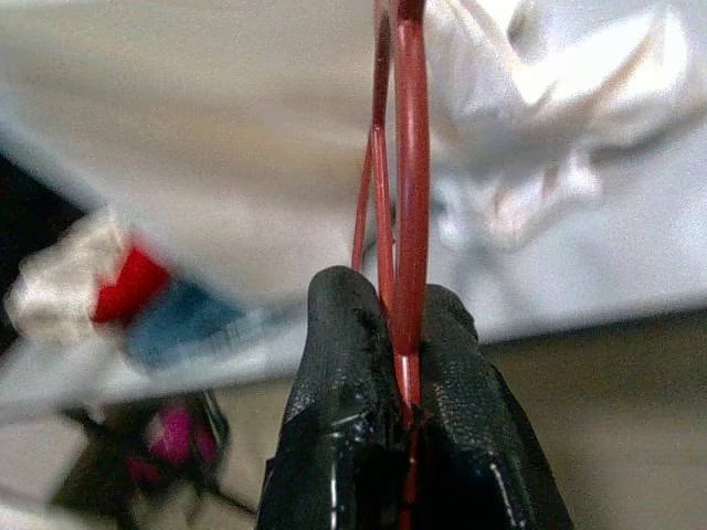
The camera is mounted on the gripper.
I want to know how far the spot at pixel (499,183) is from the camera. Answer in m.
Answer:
The spot at pixel (499,183) sits about 0.263 metres away.
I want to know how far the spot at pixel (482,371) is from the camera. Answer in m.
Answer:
The spot at pixel (482,371) sits about 0.065 metres away.
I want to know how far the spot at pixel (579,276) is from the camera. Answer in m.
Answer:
The spot at pixel (579,276) sits about 0.196 metres away.
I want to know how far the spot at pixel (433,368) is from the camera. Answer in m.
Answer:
The spot at pixel (433,368) sits about 0.065 metres away.
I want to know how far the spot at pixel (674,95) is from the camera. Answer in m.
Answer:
The spot at pixel (674,95) sits about 0.229 metres away.
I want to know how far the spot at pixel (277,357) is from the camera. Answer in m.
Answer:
The spot at pixel (277,357) sits about 0.277 metres away.
